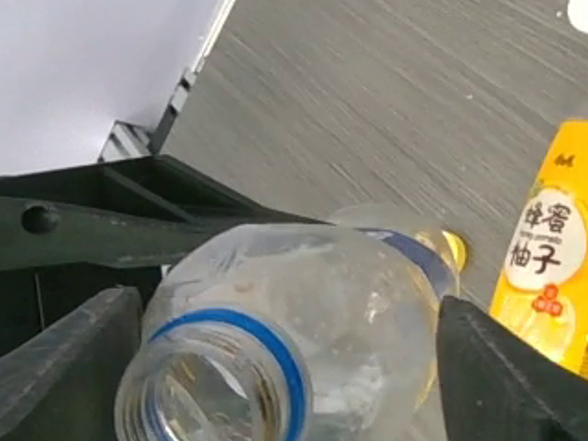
the surface at (x=340, y=438) vs the surface at (x=83, y=340) nearer	The surface at (x=83, y=340).
the surface at (x=381, y=157) observed depth	55 centimetres.
measured depth of the surface at (x=572, y=386)	10 centimetres.
more distant: the surface at (x=162, y=405) or the surface at (x=278, y=136)	The surface at (x=278, y=136).
the surface at (x=252, y=381) z distance from camera	13 centimetres.
